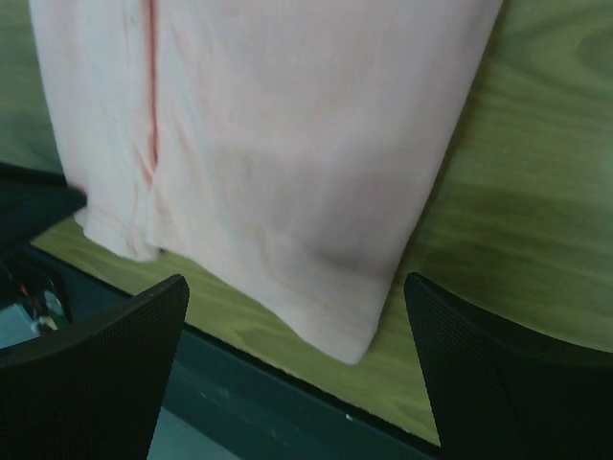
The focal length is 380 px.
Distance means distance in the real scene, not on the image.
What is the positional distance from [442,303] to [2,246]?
10.38 inches

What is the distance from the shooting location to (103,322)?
9.6 cm

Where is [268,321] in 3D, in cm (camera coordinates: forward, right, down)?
(22.5, -2.4, 5.3)

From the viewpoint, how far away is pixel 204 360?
0.286 meters

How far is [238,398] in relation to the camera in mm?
283

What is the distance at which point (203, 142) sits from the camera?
0.188 meters

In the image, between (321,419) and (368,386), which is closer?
(368,386)

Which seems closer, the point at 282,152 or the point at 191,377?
the point at 282,152

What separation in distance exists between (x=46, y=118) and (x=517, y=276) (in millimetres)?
299

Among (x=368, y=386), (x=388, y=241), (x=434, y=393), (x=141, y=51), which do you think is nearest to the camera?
(x=434, y=393)

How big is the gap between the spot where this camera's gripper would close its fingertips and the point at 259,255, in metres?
0.058

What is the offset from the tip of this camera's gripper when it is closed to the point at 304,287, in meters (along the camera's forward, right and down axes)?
(0.047, 0.003, 0.009)

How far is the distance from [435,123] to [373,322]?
0.321ft

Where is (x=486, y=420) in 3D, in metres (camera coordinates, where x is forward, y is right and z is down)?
(0.082, 0.039, 0.041)

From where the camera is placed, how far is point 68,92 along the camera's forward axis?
0.229m

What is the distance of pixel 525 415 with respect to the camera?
0.066 m

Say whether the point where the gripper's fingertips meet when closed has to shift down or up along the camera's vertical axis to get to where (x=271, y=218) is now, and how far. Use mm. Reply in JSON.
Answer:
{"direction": "up", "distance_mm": 27}

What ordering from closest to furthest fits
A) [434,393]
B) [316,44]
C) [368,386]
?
[434,393]
[316,44]
[368,386]

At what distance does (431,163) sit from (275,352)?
0.509ft

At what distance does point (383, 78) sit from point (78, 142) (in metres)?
0.214

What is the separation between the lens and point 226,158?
0.608 feet

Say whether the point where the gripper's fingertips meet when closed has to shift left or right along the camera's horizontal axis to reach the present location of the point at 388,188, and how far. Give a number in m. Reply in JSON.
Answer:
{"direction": "right", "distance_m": 0.037}

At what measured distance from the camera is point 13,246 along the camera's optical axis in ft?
0.780

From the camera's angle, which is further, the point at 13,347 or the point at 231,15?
the point at 231,15

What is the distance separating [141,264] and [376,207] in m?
0.197

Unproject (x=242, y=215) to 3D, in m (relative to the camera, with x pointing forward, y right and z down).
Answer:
(0.196, -0.035, -0.009)

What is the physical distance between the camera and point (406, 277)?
0.155m
